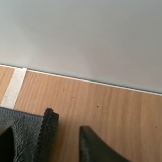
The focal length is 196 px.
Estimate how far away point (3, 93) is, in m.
0.166
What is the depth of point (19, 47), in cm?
15.1
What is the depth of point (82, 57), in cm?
14.4
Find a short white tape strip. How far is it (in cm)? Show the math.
Pixel: (14, 87)
Endpoints: (6, 107), (20, 68)
Size in pixels = sqrt((20 - 6)^2 + (107 - 68)^2) = 41 px
Physical size ≈ 3.6 cm
Depth = focal length * physical size / size in pixels = 196 * 3.6 / 41 = 17.2 cm
